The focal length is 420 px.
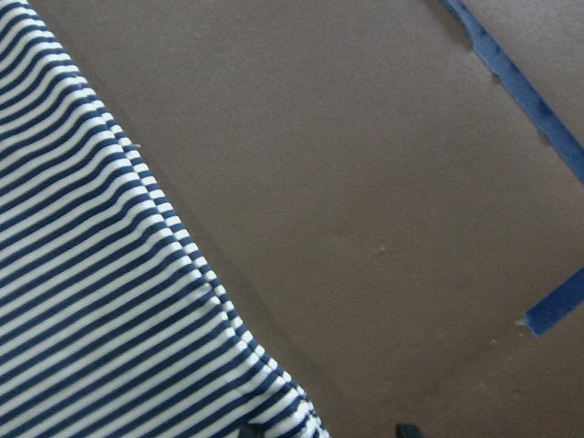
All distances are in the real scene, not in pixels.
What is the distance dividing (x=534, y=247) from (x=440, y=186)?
0.142 ft

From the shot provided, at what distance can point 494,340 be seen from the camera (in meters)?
0.16

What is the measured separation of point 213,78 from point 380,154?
0.07 m

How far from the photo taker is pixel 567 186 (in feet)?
0.56

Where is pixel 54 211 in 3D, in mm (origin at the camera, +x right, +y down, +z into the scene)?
(-88, -2, 155)

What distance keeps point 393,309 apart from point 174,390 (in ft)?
0.27

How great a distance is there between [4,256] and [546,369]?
0.20 meters

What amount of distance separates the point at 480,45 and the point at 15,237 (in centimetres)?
20.0

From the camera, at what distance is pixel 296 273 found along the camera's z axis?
0.16 metres

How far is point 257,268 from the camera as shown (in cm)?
16.1

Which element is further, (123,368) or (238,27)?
(238,27)

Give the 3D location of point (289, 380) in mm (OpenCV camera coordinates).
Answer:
(-1, 56, 146)

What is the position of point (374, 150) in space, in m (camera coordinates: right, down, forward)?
(0.033, -0.027, 0.170)

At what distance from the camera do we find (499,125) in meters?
0.17

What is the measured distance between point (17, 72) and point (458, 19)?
181mm

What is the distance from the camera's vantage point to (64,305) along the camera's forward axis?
0.491 feet

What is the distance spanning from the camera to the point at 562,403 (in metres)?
0.15

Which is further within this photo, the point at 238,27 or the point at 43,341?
the point at 238,27

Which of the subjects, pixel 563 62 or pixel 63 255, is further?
pixel 563 62

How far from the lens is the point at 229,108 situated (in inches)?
6.76

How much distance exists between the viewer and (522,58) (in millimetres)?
178
